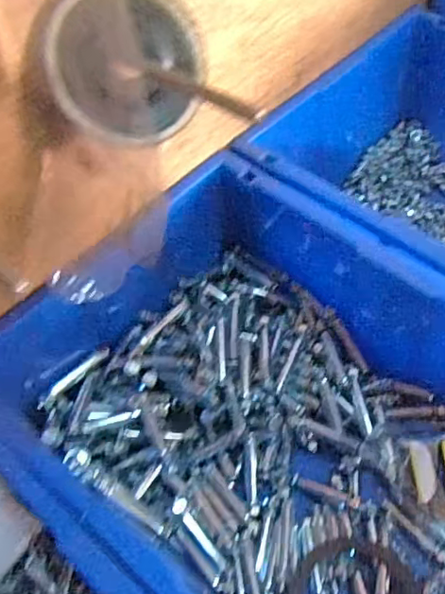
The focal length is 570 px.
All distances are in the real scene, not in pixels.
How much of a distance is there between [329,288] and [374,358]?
78mm

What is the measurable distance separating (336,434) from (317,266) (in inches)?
6.11

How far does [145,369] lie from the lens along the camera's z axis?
1.693 feet

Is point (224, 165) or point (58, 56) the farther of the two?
point (224, 165)

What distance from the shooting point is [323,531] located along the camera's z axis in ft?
1.52

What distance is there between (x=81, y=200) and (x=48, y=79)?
0.09 metres

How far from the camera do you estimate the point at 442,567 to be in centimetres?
42.4

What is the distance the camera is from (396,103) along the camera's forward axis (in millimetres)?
685

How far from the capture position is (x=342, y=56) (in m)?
0.58

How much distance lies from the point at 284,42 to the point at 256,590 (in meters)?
0.46

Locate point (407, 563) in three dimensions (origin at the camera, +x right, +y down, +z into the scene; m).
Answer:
(0.151, 0.217, 0.432)

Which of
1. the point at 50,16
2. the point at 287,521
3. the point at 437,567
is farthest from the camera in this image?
the point at 287,521

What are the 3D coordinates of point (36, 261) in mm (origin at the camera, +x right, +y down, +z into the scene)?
(-130, -23, 433)

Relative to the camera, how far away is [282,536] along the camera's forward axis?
0.46 metres

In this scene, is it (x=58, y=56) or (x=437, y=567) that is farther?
(x=437, y=567)

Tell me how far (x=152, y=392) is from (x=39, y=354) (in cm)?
10.5

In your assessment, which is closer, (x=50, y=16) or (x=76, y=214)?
(x=50, y=16)

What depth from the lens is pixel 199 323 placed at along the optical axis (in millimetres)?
533

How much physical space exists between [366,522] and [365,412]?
0.10 meters

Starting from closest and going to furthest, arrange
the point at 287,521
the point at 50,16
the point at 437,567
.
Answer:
the point at 50,16
the point at 437,567
the point at 287,521

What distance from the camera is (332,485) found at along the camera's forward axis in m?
0.48

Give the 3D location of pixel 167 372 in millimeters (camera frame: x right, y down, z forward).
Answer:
(-47, 70, 524)

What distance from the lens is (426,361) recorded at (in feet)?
1.62
